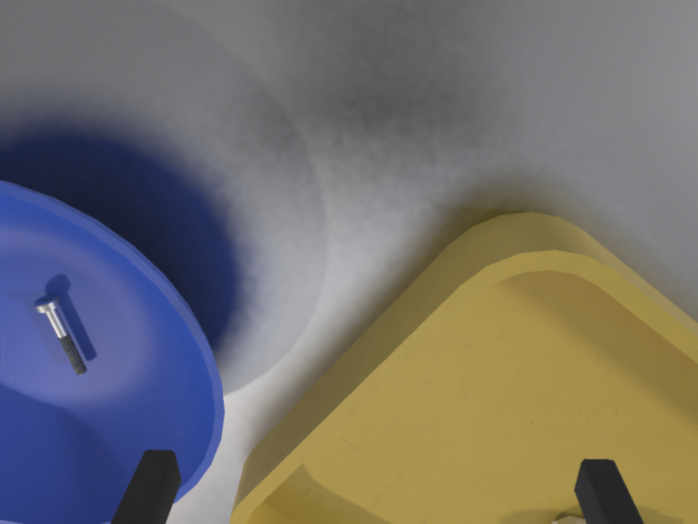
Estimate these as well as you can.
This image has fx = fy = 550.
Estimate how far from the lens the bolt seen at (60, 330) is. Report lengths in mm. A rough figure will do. 188
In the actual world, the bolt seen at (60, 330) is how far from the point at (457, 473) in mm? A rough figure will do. 160
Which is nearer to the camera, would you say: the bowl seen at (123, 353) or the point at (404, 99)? point at (404, 99)
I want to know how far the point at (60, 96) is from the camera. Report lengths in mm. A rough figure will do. 159
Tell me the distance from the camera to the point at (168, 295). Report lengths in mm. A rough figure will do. 151
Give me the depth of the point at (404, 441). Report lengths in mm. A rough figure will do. 215
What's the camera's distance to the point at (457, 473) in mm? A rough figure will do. 223
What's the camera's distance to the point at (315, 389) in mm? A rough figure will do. 204
